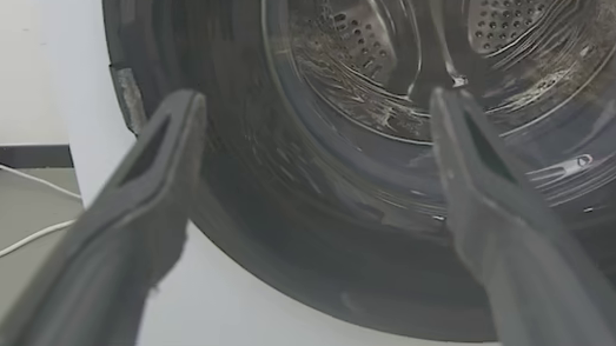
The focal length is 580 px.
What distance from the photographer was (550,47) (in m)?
0.44

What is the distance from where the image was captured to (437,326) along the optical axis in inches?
18.43

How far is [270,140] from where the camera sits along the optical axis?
420 millimetres

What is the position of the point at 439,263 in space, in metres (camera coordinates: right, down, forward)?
(0.098, 0.066, 0.448)

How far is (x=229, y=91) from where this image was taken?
392mm

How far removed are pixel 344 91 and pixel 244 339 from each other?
242 mm

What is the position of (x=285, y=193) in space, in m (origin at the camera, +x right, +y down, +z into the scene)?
(-0.016, 0.014, 0.430)

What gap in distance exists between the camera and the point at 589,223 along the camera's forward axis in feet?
1.39

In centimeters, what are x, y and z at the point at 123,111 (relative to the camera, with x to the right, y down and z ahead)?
(-12.3, -4.1, 38.7)

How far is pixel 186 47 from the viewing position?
36.8 cm

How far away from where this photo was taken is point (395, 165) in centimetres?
47.8

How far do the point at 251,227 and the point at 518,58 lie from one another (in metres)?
0.24

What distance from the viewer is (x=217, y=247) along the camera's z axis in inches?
17.74

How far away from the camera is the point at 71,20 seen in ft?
1.26
